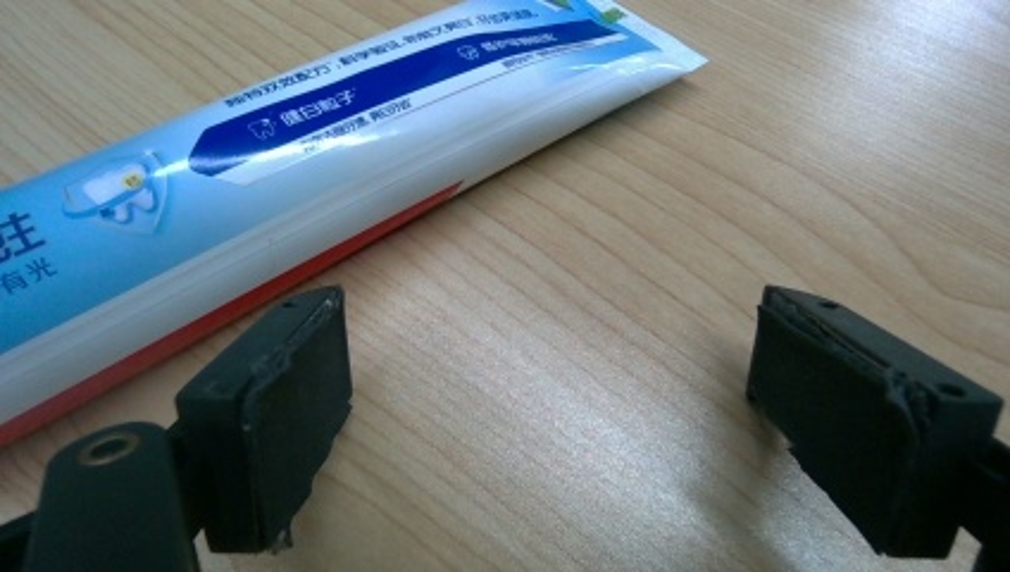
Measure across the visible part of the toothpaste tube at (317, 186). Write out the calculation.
Real span ~ 3.7 cm
Endpoints: (261, 83), (352, 251)
Apparent span = sqrt((352 - 261)**2 + (251 - 83)**2) = 191 px
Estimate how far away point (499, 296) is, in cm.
11.4
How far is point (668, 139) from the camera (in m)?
0.14
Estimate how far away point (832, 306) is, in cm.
7.8
